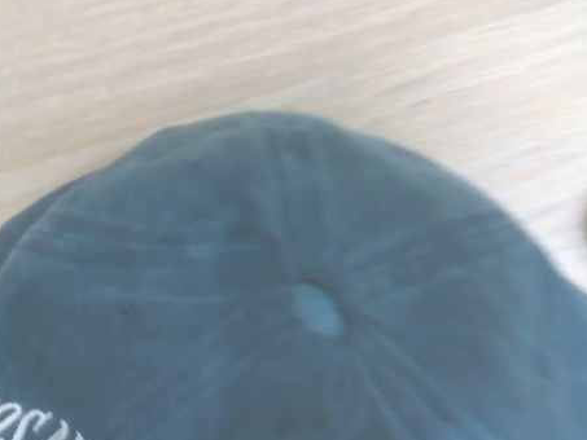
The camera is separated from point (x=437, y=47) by 10.4 inches.
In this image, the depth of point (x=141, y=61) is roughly 10.3 inches.
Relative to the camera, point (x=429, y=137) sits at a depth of 10.4 inches.
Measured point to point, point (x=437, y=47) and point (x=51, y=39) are 5.0 inches apart.
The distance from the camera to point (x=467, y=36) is 10.5 inches.
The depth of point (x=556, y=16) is 10.5 inches.
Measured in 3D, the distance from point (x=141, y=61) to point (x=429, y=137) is 3.9 inches.
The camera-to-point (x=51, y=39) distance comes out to 10.3 inches.
